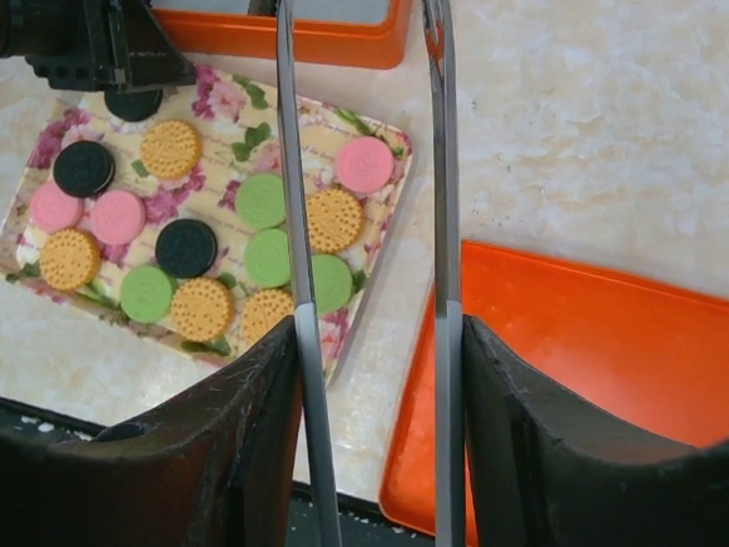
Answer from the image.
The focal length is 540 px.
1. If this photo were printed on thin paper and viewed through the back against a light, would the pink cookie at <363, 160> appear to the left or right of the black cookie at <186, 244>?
Left.
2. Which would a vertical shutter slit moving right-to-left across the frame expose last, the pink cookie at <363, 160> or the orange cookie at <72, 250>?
The orange cookie.
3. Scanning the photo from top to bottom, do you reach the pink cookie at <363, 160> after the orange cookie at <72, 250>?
No.
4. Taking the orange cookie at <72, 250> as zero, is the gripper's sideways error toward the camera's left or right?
Right.
